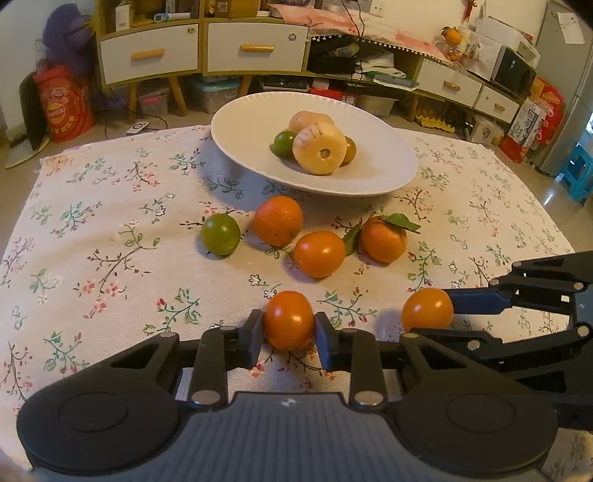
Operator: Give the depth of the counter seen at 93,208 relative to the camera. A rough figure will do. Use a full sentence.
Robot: In camera coordinates, the counter seen at 93,208 has a depth of 20 centimeters.
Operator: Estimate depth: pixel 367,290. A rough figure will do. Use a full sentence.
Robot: Along the camera's viewing axis, pixel 367,290 is 20 centimeters out.
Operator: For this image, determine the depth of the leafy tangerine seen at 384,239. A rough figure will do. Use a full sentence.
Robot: Relative to the camera, the leafy tangerine seen at 384,239 sits at a depth of 20 centimeters.
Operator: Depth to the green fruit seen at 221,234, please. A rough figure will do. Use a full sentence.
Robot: Relative to the camera, the green fruit seen at 221,234 sits at a depth of 19 centimeters.
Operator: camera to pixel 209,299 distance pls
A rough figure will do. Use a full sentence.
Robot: Pixel 209,299 lies at roughly 18 centimeters from the camera.
